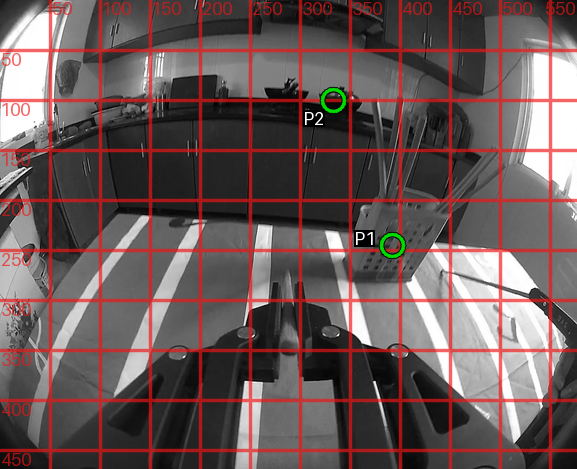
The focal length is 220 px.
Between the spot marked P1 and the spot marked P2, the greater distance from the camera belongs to the spot marked P2.
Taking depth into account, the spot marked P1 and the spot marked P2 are 137.6 cm apart.
